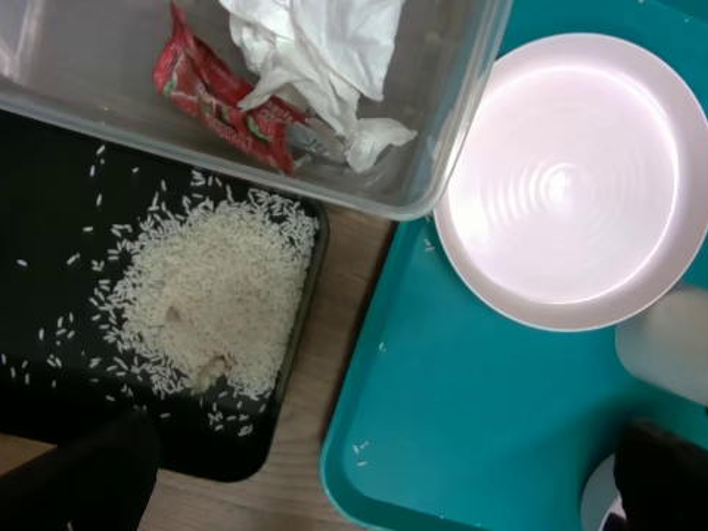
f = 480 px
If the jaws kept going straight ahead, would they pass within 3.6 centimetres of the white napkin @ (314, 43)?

Nope.

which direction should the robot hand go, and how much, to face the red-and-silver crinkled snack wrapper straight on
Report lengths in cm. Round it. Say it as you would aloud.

Left: ten centimetres and up: five centimetres.

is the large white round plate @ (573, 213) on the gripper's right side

Yep.

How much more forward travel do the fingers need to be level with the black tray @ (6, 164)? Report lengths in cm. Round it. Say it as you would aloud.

Twenty-two centimetres.

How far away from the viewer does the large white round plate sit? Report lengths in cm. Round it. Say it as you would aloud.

Thirty-two centimetres.

